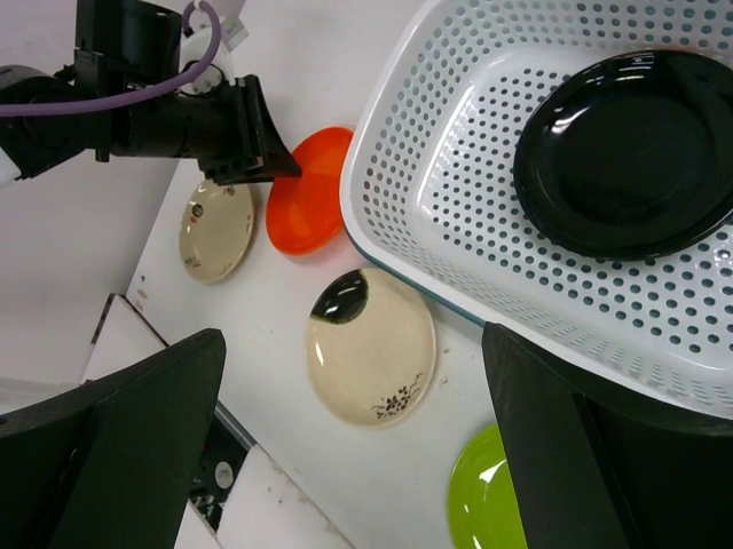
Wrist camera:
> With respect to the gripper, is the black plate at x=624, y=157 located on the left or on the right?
Right.
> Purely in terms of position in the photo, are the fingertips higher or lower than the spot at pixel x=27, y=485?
Higher.
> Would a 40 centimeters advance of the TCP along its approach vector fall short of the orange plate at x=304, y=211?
No.
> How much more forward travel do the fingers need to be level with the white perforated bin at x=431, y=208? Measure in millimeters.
Approx. 239 millimeters.
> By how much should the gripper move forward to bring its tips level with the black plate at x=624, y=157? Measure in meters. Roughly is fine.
Approx. 0.19 meters.
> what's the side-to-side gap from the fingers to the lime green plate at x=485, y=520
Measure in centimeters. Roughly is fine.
9 centimeters to the right.
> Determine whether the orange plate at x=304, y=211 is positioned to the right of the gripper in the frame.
No.
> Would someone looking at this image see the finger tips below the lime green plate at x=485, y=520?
No.
